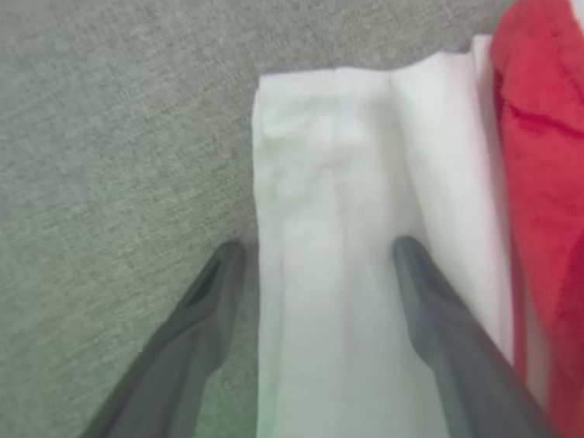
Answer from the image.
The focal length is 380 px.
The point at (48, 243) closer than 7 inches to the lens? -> yep
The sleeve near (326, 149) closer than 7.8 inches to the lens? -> yep
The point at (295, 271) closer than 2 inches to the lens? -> nope
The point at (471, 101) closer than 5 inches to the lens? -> yep
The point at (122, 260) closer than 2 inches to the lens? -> nope
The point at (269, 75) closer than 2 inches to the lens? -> nope
